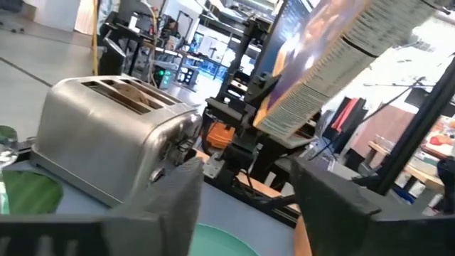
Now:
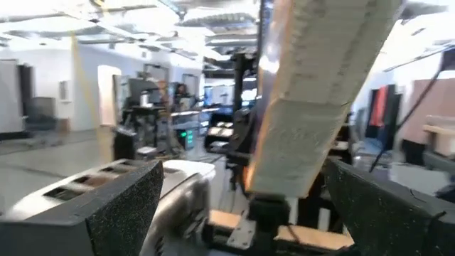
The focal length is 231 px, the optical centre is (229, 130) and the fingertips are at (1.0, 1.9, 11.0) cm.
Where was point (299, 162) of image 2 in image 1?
[293, 118]
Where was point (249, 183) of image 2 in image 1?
[257, 122]
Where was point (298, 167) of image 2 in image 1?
[290, 121]
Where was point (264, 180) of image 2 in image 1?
[267, 123]
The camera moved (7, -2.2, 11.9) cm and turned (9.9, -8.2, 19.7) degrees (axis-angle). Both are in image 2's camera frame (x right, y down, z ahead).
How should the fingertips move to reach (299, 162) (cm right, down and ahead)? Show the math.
Match in image 1: (293, 118)
Lens distortion: small
With the camera's turn undone = (293, 118) rotated by (-9.9, 8.2, -19.7) degrees = (328, 130)
Parallax in y = 130 − 162 = -32 px
Pixels from centre = 130 − 130 = 0 px
Depth = (focal length × move down − pixels from centre × move ahead) ÷ parallax = (231 × (-2.2) − 0 × 11.9) ÷ (-32) = (-508.2 − 0) ÷ (-32) = -508.2 ÷ (-32) = 15.9 cm
Right of the camera = (x − centre x) × depth ÷ focal length = (299 − 229) × 15.9 ÷ 231 = 4.8 cm
Down from the camera = (y − centre y) × depth ÷ focal length = (162 − 130) × 15.9 ÷ 231 = 2.2 cm
From the fingertips = (right, down, depth) − fingertips = (4.8, 2.2, 15.9) − (1.0, 1.9, 11.0) = (3.8, 0.3, 4.9) cm
Between the fingers? no
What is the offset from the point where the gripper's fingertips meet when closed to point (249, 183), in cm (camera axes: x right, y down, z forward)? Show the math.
Match in image 1: (257, 122)
Lens distortion: small
With the camera's turn undone = (257, 122) rotated by (-9.9, 8.2, -19.7) degrees = (293, 147)
Parallax in x = 293 − 249 = 44 px
Pixels from centre = 293 − 229 = 64 px
Depth = (focal length × move right − pixels from centre × move ahead) ÷ parallax = (231 × 7 − 64 × 11.9) ÷ 44 = (1617 − 761.6) ÷ 44 = 855.4 ÷ 44 = 19.4 cm
Right of the camera = (x − centre x) × depth ÷ focal length = (249 − 229) × 19.4 ÷ 231 = 1.7 cm
Down from the camera = (y − centre y) × depth ÷ focal length = (183 − 130) × 19.4 ÷ 231 = 4.5 cm
From the fingertips = (right, down, depth) − fingertips = (1.7, 4.5, 19.4) − (1.0, 1.9, 11.0) = (0.7, 2.6, 8.4) cm
Between the fingers? no
